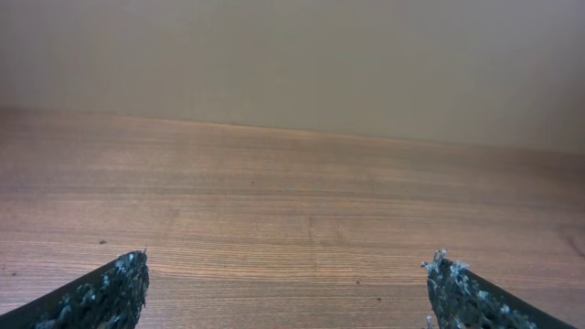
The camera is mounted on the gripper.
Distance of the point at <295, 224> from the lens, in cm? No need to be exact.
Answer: 37 cm
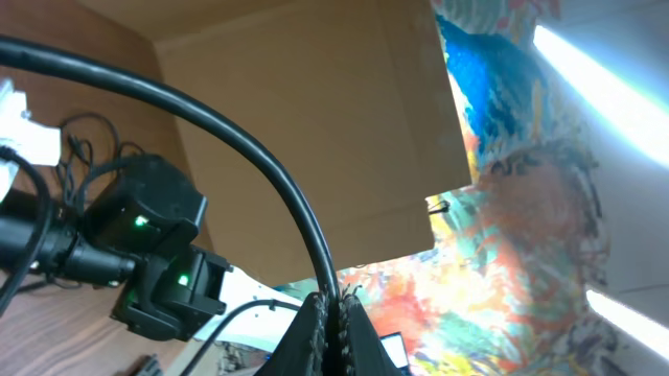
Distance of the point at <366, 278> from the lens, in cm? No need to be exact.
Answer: 249 cm
